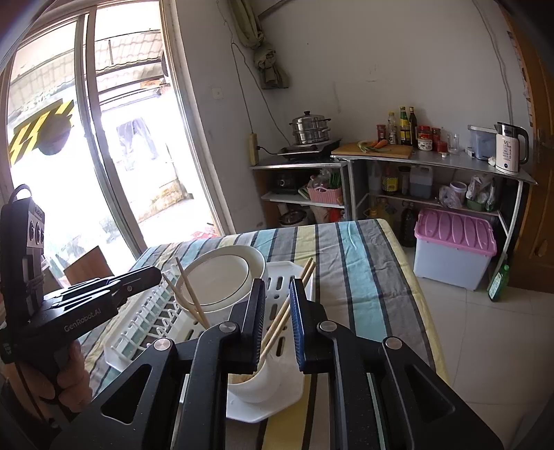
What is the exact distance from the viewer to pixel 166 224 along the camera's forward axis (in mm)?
2902

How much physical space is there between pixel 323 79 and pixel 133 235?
1679mm

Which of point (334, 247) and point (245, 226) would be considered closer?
point (334, 247)

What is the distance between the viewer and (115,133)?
1.988 metres

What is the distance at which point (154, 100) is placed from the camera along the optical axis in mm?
2351

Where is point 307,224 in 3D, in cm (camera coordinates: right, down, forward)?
(24.6, -6.4, 163.8)

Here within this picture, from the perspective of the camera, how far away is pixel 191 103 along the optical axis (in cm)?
112.4

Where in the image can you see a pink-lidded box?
(453,250)

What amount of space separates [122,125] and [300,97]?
2337 mm

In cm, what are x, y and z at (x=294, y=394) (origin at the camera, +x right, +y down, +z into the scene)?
(2.1, 18.2, 18.7)

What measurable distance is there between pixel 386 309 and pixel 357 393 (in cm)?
28.2

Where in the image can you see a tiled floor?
[485,328]

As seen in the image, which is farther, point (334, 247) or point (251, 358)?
point (334, 247)

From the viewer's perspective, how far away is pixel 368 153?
0.972m

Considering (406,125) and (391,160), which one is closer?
(391,160)

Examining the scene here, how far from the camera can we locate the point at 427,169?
3.353 feet

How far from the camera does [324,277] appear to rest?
0.373 metres

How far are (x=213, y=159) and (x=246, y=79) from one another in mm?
692

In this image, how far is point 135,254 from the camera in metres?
1.115
